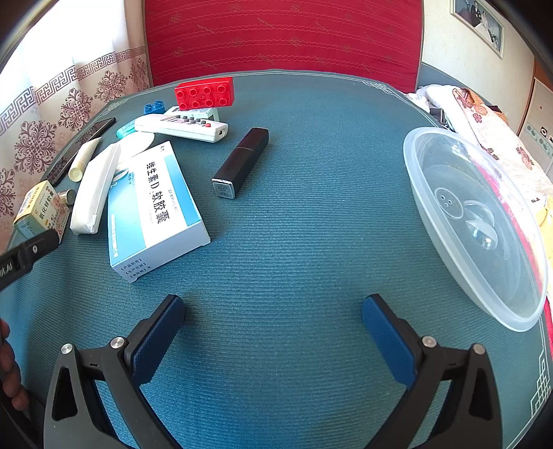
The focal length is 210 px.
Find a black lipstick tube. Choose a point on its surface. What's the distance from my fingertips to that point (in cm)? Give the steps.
Where the fingertips would meet: at (274, 295), depth ≈ 12.9 cm
Black lipstick tube: at (242, 162), depth ≈ 15.5 cm
Forward = object depth - fingertip depth = 15.5 - 12.9 = 2.6 cm
Right of the fingertips ≈ -2.4 cm
Down from the fingertips ≈ -9.3 cm
Straight-line distance = √(forward² + right² + down²) = √(2.6² + (-2.4)² + (-9.3)²) = 10.0 cm
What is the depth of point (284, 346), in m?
0.095
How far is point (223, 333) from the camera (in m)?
0.099
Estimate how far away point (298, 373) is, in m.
0.087
